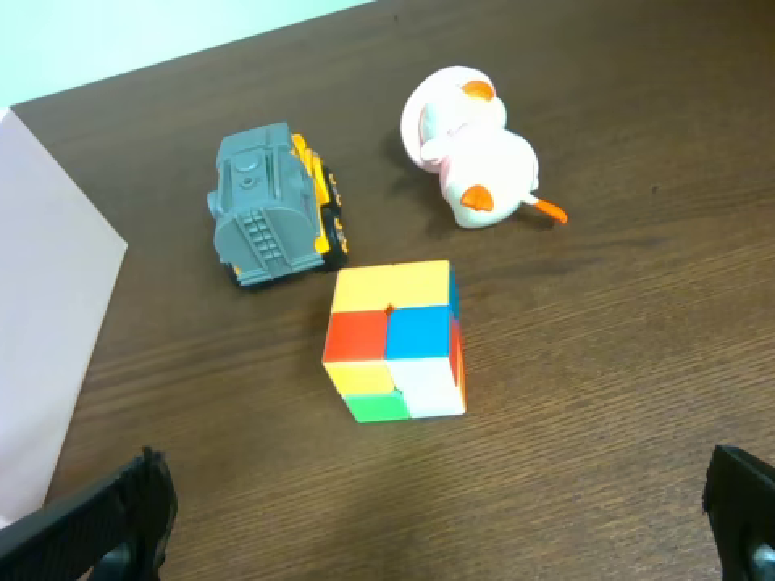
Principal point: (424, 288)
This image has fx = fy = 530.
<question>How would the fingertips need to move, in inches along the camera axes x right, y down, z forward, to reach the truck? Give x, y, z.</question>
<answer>-2.9, -3.0, 6.2</answer>
